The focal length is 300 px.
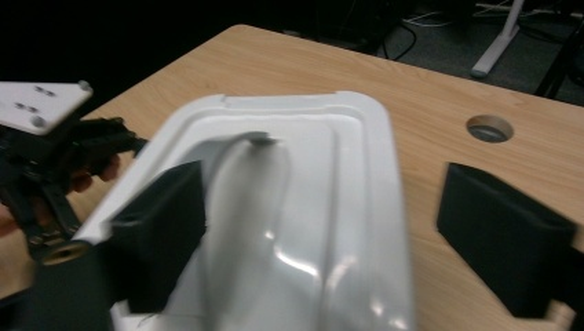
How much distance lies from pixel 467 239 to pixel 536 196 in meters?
0.280

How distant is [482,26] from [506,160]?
177.1 cm

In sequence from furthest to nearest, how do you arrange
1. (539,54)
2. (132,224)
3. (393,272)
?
1. (539,54)
2. (393,272)
3. (132,224)

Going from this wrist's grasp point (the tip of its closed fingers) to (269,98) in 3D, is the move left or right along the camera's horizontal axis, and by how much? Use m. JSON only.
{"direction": "left", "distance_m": 0.026}

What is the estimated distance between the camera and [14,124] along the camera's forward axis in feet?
0.623

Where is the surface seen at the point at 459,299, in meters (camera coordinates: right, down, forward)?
(0.136, 0.109, 0.241)

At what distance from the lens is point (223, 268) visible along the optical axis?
0.467ft

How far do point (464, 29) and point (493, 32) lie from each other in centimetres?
14.4

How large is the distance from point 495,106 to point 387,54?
140.3 centimetres

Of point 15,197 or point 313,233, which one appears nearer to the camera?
point 313,233

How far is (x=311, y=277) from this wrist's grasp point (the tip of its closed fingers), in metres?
0.051

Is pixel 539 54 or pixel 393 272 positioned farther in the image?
pixel 539 54

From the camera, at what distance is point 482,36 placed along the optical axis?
5.295 feet

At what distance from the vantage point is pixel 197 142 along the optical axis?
0.214m

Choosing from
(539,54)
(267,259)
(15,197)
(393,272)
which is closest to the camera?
(393,272)

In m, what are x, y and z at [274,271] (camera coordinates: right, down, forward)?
(-0.008, 0.050, 0.142)

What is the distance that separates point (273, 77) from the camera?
504 millimetres

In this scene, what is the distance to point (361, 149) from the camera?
189mm

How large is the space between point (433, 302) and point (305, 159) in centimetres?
16.6

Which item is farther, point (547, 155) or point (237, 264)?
point (547, 155)

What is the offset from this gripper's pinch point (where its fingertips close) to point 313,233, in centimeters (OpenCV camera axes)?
(0.2, 2.8, 3.9)

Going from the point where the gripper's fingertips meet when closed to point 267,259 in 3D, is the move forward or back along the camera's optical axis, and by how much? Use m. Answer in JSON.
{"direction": "forward", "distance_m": 0.033}

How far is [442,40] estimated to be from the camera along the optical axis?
165.1cm

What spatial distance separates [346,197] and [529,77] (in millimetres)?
1615

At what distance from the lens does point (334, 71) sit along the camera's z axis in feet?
1.597

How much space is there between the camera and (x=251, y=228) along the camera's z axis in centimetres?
15.7

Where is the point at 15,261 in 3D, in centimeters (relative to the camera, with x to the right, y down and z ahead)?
(-31.1, 10.9, 33.6)
